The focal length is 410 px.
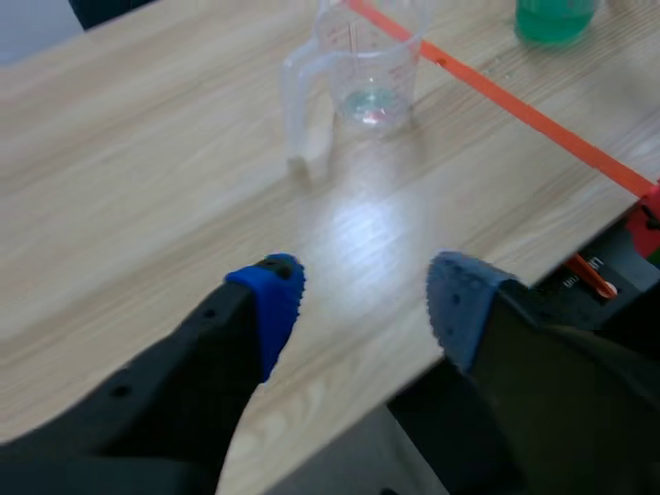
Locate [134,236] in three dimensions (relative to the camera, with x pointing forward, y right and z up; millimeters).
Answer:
(346, -170, 16)

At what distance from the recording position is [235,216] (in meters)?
0.346

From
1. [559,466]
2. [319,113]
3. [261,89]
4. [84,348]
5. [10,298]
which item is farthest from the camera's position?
[261,89]

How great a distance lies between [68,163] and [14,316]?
16.5 cm

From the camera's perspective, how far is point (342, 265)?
310mm

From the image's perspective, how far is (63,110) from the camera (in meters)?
0.449

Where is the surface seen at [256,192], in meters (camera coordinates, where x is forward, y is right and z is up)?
(0.357, -0.067, 0.056)

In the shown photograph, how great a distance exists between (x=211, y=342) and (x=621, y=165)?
36.7 centimetres

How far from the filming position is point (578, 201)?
1.037 feet

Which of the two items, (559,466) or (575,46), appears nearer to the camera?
(559,466)

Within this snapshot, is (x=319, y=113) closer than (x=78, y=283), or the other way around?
(x=78, y=283)

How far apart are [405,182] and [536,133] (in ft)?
0.418

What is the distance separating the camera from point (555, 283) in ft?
1.657

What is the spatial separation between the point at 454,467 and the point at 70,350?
39.7 centimetres

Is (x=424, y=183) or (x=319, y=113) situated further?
(x=319, y=113)

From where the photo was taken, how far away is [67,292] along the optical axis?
325mm

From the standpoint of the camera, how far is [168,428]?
0.256ft

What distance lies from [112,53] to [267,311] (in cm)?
53.0

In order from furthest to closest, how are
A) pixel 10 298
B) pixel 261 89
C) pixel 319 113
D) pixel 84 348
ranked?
1. pixel 261 89
2. pixel 319 113
3. pixel 10 298
4. pixel 84 348

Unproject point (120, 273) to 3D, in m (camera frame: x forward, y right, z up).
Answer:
(0.329, -0.174, -0.015)

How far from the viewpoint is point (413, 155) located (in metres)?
0.359

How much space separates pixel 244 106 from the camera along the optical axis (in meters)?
0.418

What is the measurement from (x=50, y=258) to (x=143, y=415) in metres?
0.346
